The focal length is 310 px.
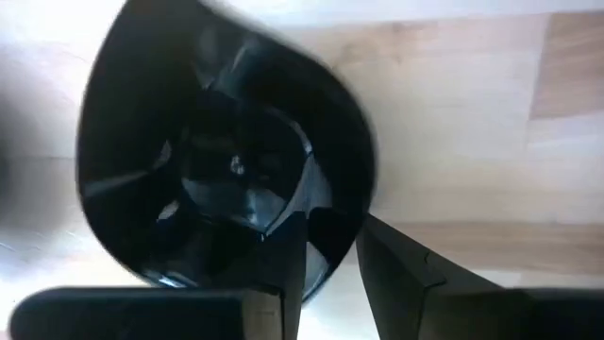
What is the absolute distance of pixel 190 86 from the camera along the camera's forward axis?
106mm

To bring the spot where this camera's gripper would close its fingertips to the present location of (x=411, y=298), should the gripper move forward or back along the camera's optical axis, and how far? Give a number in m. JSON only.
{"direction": "back", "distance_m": 0.045}

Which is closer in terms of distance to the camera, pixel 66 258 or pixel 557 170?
pixel 557 170

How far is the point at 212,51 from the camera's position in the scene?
4.02 inches

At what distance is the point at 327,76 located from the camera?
0.331 ft

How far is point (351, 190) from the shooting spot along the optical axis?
113mm

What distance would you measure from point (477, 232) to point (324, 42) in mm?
88

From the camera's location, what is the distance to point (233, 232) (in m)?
0.118

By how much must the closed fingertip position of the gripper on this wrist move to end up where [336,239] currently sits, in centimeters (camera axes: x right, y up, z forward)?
(0.2, -0.6, 0.3)

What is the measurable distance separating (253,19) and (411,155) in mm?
69

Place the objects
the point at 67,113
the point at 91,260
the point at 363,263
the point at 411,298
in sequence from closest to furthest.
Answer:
1. the point at 411,298
2. the point at 363,263
3. the point at 67,113
4. the point at 91,260

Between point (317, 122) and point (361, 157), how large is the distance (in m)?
0.020

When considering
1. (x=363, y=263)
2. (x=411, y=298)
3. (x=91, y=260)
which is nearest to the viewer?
(x=411, y=298)

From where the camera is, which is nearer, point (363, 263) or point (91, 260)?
point (363, 263)

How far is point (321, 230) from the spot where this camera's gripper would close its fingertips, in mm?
5

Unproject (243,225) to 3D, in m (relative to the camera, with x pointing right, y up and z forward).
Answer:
(-0.023, -0.020, 0.118)

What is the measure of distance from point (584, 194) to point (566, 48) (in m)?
0.049

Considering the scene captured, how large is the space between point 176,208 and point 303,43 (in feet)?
0.250

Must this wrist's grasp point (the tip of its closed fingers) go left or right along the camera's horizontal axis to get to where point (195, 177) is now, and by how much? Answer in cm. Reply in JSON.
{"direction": "left", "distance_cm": 5.1}

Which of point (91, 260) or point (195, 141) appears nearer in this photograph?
point (195, 141)

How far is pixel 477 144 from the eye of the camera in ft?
0.335

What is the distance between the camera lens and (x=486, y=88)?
95mm

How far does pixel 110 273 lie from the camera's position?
0.492 ft

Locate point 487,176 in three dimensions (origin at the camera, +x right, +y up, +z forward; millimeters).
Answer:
(64, -1, 106)

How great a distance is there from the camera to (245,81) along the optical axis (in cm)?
10.4

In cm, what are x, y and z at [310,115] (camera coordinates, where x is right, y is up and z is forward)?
(0.3, 1.9, 10.5)

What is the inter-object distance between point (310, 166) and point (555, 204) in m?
0.086
